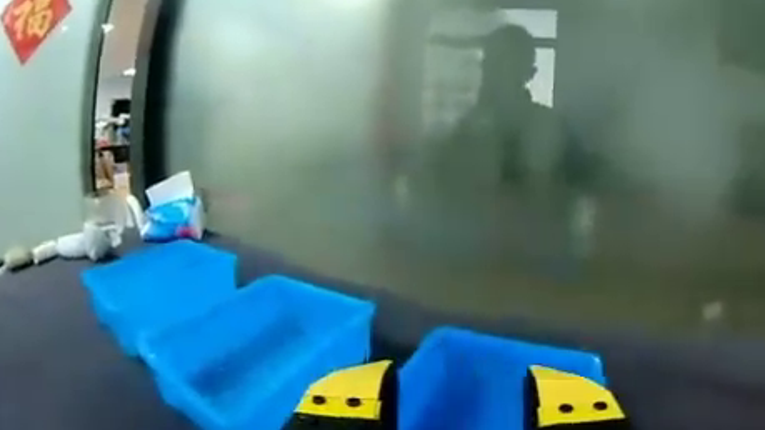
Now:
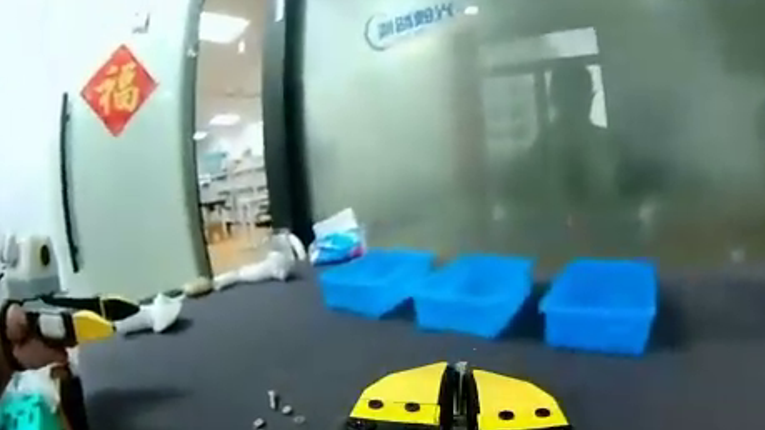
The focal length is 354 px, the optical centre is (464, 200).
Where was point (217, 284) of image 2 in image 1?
[36, 256]
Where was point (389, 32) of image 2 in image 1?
out of view
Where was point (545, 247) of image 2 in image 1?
[423, 268]
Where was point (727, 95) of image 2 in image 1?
[753, 78]
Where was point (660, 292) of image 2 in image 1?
hidden
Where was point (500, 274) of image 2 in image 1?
[321, 319]
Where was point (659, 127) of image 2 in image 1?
[640, 103]
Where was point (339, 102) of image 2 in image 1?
[206, 30]
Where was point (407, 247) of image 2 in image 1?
[250, 232]
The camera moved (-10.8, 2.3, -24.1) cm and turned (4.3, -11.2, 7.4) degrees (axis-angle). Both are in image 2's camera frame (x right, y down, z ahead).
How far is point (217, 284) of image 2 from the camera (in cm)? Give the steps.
In image 1: (36, 256)
Lens distortion: too large to triangulate
Depth ≈ 57.3 cm
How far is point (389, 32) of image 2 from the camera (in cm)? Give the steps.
In image 1: out of view, so can't triangulate
Depth ≈ 73.6 cm
